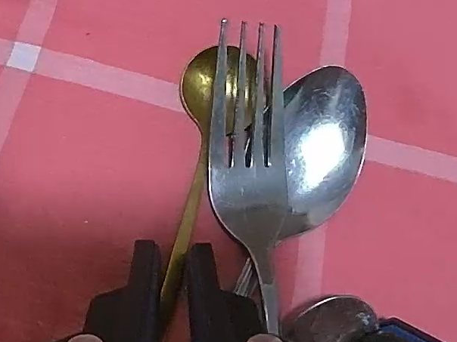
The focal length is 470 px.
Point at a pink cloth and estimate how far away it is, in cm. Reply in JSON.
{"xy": [8, 26], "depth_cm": 14.7}
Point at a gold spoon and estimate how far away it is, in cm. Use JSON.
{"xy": [201, 71], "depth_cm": 14.4}
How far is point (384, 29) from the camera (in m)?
0.16
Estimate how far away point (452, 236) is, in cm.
14.1
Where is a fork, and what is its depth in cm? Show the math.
Position in the image: (247, 180)
Edge pixels: (209, 178), (286, 175)
Apparent size = √((286 − 209)² + (178 − 175)²) = 77 px
Physical size ≈ 2.3 cm
Distance from the camera = focal length × physical size / apparent size = 470 × 2.3 / 77 = 14.0 cm
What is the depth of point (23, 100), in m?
0.14
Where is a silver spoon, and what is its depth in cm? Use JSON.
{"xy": [323, 105], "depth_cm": 13.7}
